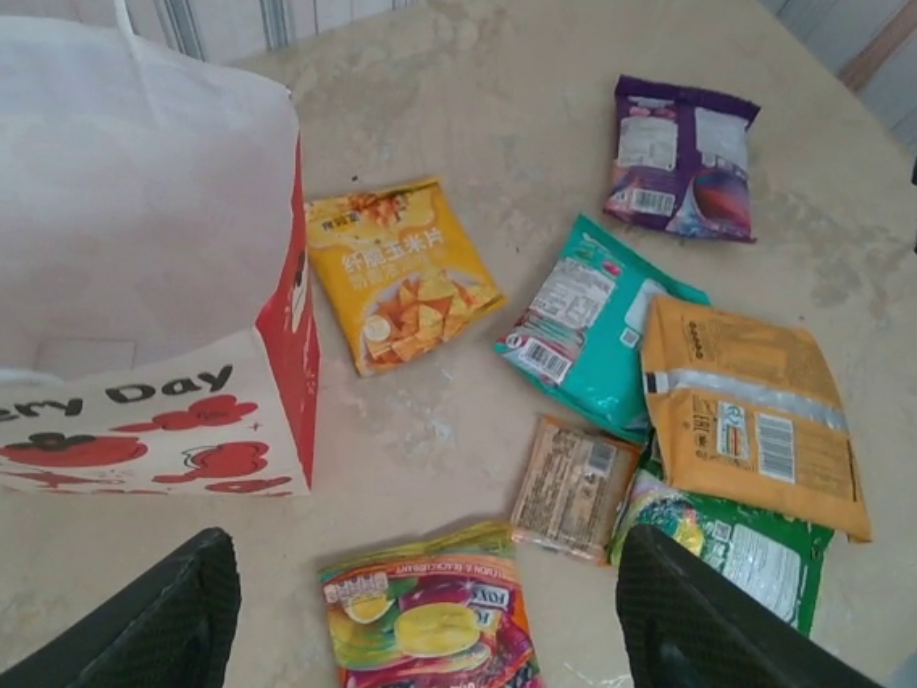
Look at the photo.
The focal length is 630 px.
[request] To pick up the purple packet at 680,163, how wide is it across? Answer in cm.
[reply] 11.6 cm
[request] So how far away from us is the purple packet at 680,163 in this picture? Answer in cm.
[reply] 54.9 cm
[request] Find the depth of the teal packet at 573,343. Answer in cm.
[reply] 46.9 cm
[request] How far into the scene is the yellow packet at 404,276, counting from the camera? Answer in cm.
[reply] 50.0 cm
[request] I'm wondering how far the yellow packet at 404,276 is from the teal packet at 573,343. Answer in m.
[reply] 0.141 m
